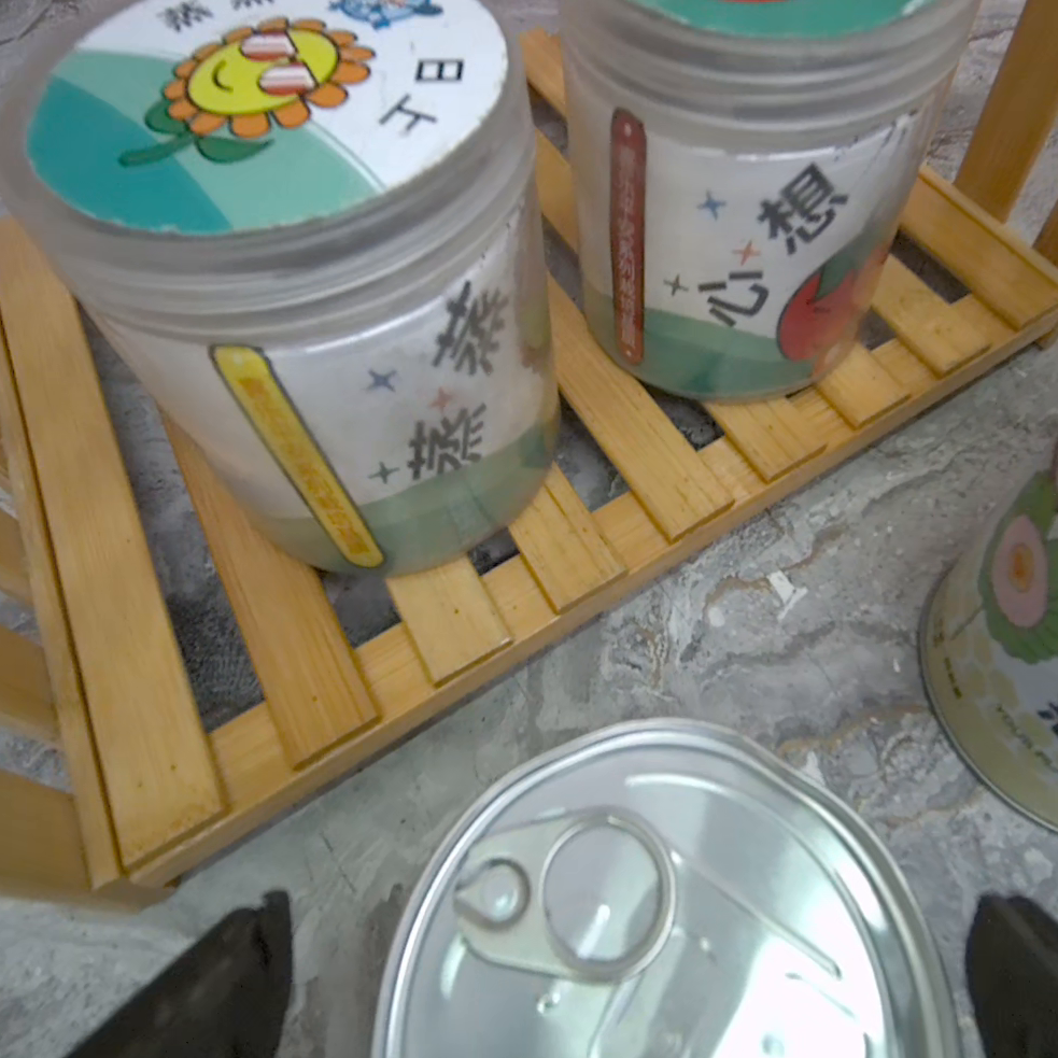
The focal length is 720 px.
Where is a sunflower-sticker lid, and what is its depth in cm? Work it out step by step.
Location: (277, 86)
Edges: (25, 136), (507, 54)
Size in pixels = √((507 − 25)² + (136 − 54)²) = 489 px
Real size ≈ 7.2 cm
Depth = focal length × real size ÷ size in pixels = 720 × 7.2 ÷ 489 = 10.6 cm
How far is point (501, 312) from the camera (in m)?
0.129
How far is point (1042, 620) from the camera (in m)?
0.128
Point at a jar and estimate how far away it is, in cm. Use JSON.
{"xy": [263, 149], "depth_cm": 10.4}
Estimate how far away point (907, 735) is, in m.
0.169
